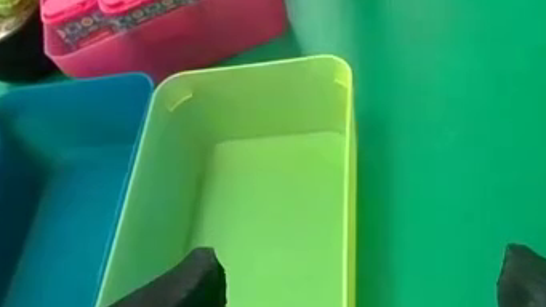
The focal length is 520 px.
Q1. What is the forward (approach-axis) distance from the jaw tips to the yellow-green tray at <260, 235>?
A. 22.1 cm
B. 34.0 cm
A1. A.

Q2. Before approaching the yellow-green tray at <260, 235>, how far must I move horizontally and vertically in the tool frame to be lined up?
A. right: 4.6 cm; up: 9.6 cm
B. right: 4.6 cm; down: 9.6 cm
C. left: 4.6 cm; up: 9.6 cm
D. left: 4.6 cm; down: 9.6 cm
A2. D.

